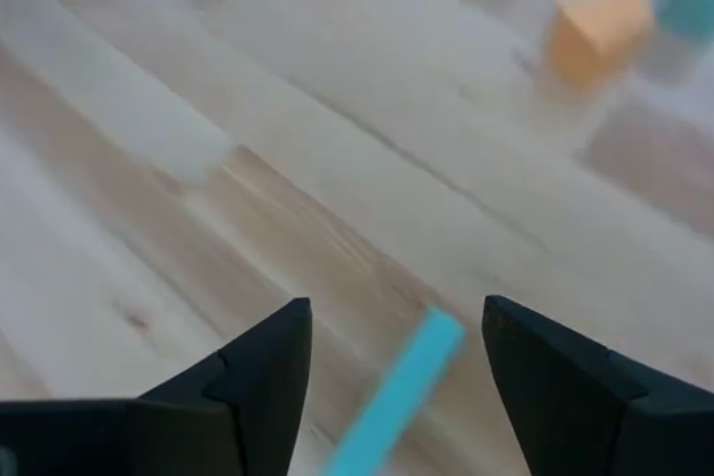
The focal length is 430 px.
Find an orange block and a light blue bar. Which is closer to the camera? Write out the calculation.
Orange block: at (600, 27), depth ≈ 18.3 cm
Light blue bar: at (369, 442), depth ≈ 15.3 cm
Comparison: 15.3 < 18.3
Answer: light blue bar
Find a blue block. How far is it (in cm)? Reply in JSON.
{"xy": [692, 19], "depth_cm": 20.0}
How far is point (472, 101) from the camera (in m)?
0.22
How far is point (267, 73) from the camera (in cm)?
24.3
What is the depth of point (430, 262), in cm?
19.7
